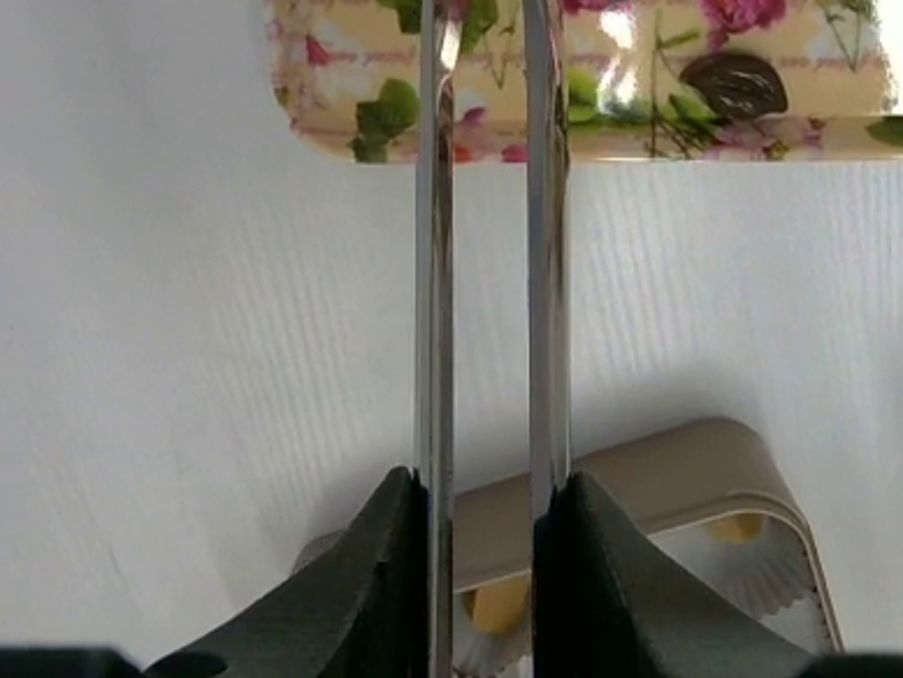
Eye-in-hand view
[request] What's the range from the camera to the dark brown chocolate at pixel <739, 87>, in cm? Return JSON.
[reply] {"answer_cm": 26.5}
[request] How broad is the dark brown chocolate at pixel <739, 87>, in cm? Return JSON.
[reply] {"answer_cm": 2.3}
